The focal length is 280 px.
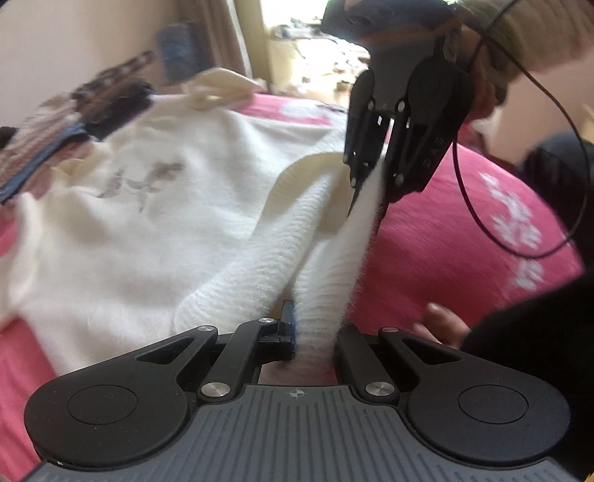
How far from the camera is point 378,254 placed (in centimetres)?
25.6

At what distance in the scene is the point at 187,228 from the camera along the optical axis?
27.6cm

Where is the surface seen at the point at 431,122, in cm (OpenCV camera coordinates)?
(7.7, -7.1, 13.7)

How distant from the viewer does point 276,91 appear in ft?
6.220

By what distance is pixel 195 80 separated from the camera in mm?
500

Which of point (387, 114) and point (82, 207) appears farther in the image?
point (82, 207)

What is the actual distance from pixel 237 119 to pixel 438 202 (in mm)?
334

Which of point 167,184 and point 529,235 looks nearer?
point 529,235

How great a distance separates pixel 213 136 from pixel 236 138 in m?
0.050

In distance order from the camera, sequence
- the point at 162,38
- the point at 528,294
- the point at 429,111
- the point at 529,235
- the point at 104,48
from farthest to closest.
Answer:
the point at 162,38
the point at 104,48
the point at 529,235
the point at 528,294
the point at 429,111

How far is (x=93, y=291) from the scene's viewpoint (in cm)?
23.0

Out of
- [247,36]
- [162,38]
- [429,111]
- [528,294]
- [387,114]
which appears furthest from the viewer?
[247,36]

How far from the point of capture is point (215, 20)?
1219mm

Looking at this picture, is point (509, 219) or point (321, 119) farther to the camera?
point (321, 119)

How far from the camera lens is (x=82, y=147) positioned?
506 millimetres

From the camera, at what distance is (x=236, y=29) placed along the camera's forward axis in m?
1.286

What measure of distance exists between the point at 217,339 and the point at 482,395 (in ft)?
0.303

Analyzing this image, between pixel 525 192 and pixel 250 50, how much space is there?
198.8 cm

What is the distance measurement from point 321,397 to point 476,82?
20.1cm

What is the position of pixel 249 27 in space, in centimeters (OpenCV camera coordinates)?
(-33.3, -151.9, 149.1)

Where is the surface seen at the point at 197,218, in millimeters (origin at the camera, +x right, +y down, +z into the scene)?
(-106, -29, 285)

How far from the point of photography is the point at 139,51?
1.187 metres

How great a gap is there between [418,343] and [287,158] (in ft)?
0.972
